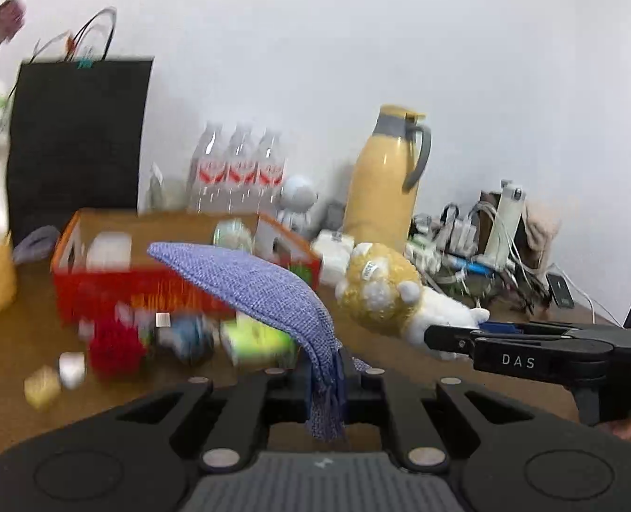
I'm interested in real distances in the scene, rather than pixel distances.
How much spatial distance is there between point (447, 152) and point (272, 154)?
56.9 cm

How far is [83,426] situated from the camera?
58 millimetres

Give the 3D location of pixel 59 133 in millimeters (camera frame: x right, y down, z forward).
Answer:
(-410, -200, 427)

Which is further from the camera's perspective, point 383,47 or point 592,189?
point 592,189

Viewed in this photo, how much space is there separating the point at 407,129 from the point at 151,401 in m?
0.656

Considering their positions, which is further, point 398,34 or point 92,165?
point 398,34

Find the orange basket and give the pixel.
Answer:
[176,283]

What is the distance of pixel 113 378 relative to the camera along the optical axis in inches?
10.39

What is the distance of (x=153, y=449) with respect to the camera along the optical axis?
0.056 m

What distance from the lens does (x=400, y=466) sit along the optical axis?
0.185 feet

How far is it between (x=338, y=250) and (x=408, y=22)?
65.2 cm

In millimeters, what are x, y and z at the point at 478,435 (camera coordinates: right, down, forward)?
(34, 38, 61)

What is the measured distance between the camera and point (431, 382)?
13.59 inches

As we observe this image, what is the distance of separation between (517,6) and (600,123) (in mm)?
568

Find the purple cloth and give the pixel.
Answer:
[252, 283]

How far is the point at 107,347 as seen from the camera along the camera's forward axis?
255mm

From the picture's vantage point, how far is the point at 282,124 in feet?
2.367

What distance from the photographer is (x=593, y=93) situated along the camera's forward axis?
96.9 centimetres

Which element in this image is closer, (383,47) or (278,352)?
(278,352)
